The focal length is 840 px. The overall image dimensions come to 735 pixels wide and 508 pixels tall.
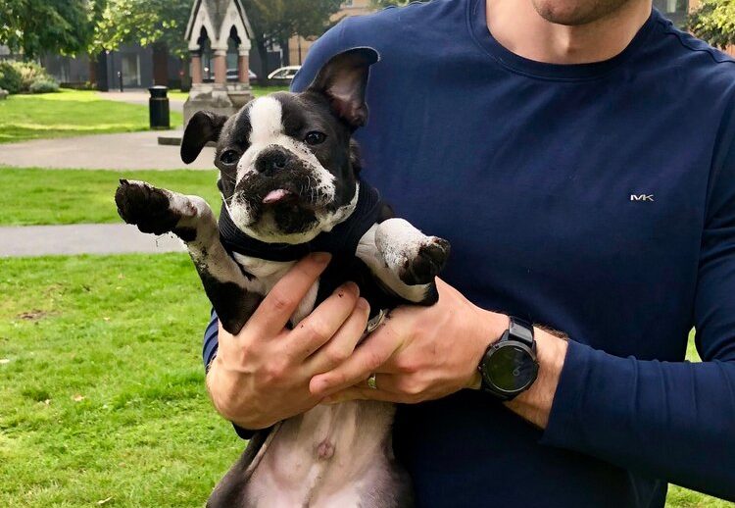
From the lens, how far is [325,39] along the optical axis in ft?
7.36

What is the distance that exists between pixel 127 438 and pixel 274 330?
123 inches

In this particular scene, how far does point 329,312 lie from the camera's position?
1.75 m

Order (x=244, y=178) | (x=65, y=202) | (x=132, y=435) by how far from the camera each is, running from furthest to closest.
(x=65, y=202)
(x=132, y=435)
(x=244, y=178)

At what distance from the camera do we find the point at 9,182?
11.5 metres

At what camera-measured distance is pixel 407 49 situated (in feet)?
6.77

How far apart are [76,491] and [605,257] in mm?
3207

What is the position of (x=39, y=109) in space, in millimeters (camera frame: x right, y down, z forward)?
(-10863, -4790, 27906)

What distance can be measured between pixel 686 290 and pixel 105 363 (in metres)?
4.41

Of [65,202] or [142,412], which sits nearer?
[142,412]

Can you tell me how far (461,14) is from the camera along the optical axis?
6.93 feet

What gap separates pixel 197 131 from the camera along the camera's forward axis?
2.13 metres

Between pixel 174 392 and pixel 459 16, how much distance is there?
3.63 meters

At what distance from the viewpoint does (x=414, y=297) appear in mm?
1771

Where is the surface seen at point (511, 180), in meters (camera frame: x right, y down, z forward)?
(0.32, -0.16, 1.85)

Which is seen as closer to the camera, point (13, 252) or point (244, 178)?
point (244, 178)

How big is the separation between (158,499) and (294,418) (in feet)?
7.15

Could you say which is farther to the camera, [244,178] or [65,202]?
[65,202]

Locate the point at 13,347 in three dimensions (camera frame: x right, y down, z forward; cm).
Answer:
(-239, 63, 569)

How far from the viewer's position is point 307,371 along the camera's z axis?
5.76ft

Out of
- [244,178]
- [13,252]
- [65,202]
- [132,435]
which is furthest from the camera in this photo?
[65,202]

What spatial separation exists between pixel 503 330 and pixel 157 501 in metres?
2.84

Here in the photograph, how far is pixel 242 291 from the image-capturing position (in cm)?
188
